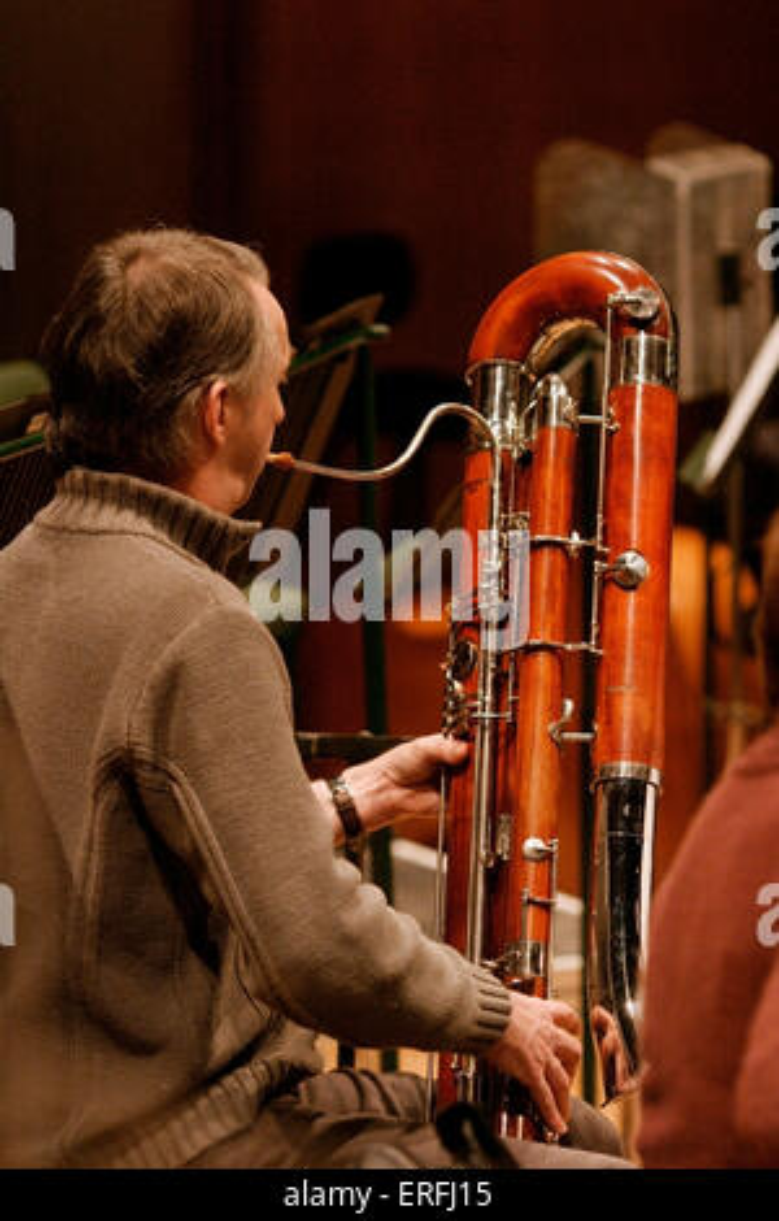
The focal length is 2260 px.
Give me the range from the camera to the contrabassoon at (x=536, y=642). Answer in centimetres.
about 221.0 cm

